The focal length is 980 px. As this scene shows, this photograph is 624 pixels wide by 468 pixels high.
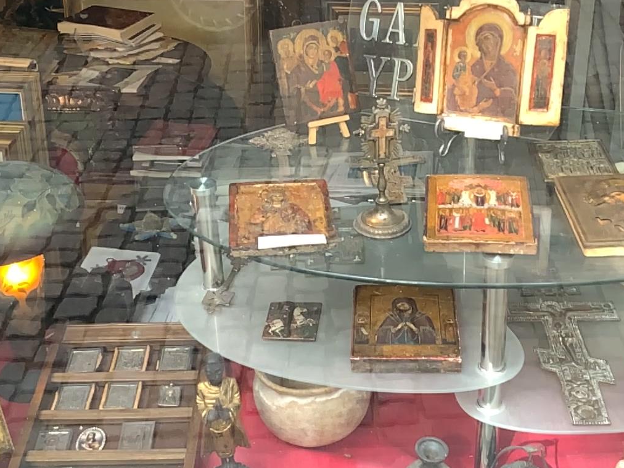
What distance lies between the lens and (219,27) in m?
0.97

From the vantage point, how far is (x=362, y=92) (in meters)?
1.03

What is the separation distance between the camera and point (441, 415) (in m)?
1.55

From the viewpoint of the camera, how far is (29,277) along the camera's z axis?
1455 mm

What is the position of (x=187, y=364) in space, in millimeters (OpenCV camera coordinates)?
(-204, 214, 1628)

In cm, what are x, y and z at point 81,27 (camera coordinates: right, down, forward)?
(-23, -20, 96)

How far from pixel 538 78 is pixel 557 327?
1.81 ft

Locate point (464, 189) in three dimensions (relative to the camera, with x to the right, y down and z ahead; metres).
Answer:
(0.20, -0.06, 1.28)

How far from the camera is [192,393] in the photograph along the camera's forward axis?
5.18 ft

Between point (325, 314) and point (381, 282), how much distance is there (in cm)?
21

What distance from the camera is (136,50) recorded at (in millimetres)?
989

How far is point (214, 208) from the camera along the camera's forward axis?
1.38 metres

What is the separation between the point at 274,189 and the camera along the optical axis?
1320mm

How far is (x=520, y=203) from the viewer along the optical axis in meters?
1.26
